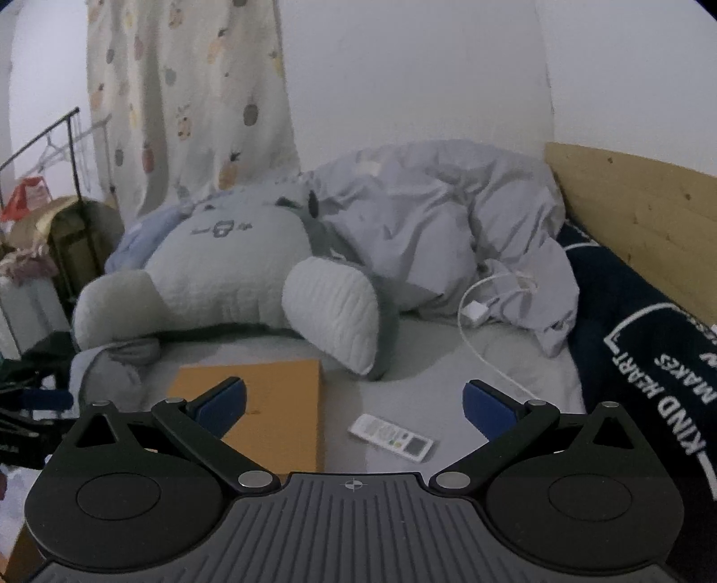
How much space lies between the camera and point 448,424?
1.665ft

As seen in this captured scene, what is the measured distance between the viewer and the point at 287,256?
28.17 inches

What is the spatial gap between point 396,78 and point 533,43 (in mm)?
615

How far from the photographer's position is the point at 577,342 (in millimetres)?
597

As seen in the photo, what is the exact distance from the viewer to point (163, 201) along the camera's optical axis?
4.508 feet

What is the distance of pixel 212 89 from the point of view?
1137mm

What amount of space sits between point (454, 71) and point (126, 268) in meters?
1.330

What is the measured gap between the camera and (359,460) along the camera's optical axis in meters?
0.464

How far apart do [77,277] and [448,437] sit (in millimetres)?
1758

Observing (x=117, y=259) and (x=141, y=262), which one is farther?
(x=117, y=259)

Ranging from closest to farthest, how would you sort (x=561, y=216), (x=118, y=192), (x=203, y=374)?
1. (x=203, y=374)
2. (x=561, y=216)
3. (x=118, y=192)

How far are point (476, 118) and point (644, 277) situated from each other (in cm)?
86.0

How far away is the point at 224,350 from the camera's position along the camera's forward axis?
0.756m

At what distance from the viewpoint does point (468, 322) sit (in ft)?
2.485

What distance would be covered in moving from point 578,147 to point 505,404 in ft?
3.981

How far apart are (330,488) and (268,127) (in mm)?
1432

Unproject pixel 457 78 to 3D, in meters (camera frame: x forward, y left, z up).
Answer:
(1.055, -0.395, 0.862)

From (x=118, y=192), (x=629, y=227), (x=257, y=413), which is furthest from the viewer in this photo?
(x=118, y=192)

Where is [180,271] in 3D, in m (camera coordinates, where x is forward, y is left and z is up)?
(0.709, 0.408, 0.070)

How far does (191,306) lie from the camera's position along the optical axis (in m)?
0.709

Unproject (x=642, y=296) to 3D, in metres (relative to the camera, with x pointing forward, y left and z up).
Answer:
(0.524, -0.610, 0.011)

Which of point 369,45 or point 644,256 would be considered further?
point 369,45

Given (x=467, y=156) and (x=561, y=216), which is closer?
(x=561, y=216)
